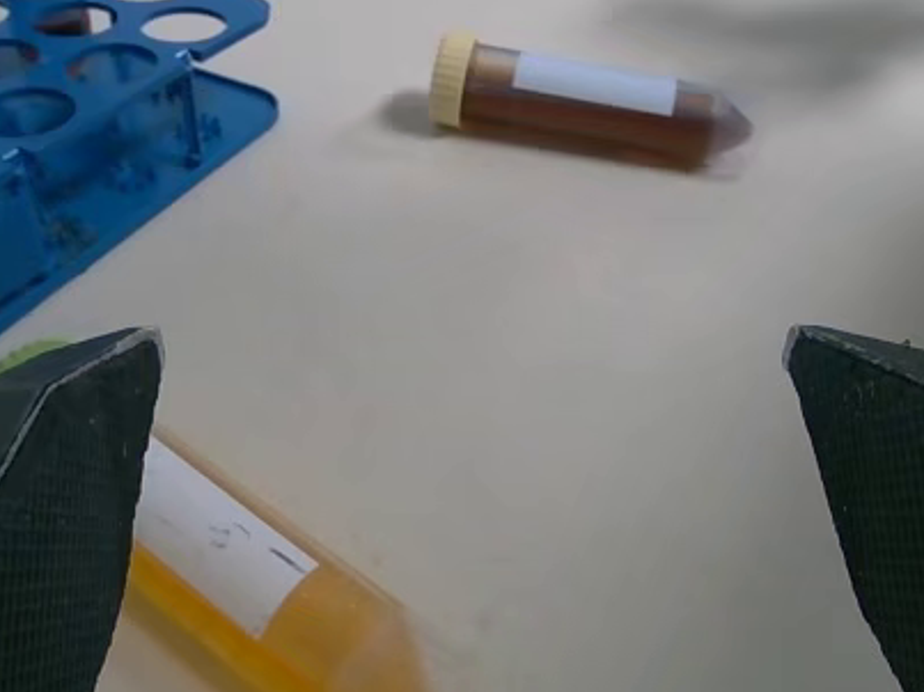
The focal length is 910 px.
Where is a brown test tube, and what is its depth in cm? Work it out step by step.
Location: (491, 92)
Endpoints: (435, 76), (745, 138)
Apparent size = √((745 − 435)² + (138 − 76)²) = 316 px
Real size ≈ 11.2 cm
Distance from the camera = focal length × real size ÷ apparent size = 910 × 11.2 ÷ 316 = 32.3 cm
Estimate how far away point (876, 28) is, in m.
0.413
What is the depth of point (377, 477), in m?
0.204
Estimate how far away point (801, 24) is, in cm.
41.5
